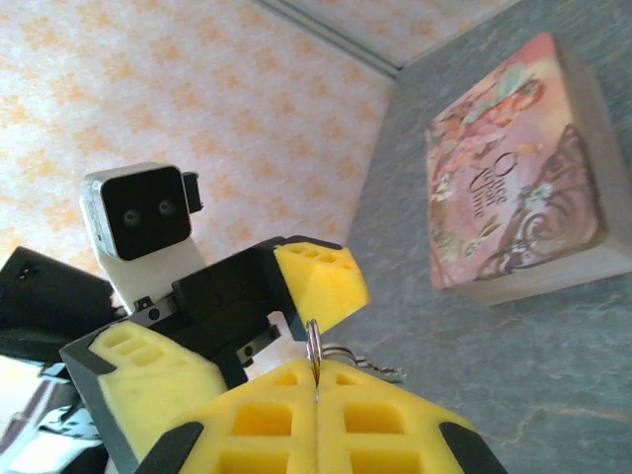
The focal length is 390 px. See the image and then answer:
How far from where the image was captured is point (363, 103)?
35.33 inches

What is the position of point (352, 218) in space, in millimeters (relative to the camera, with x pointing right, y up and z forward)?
(74, 35, 900)

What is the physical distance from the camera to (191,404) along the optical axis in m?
0.126

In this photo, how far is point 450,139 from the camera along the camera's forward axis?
18.79 inches

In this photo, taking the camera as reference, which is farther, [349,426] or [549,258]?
[549,258]

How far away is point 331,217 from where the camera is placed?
2.883 feet

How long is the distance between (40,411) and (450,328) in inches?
17.49

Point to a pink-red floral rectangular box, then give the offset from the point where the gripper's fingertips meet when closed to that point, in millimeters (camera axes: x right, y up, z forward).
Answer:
[513,212], offset (180, 55, 264)

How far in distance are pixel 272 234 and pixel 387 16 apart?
1.627 feet

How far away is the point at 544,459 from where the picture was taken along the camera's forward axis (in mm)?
347

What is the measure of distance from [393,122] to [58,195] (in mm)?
655

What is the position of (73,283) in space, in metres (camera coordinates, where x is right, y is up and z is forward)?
(-0.160, -0.033, 0.248)

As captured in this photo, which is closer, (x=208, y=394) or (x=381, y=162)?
(x=208, y=394)

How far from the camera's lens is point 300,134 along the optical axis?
2.767 ft

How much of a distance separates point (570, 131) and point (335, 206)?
0.581 metres

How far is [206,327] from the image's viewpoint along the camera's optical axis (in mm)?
206

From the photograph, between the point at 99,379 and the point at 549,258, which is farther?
the point at 549,258

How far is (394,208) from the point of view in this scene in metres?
0.707
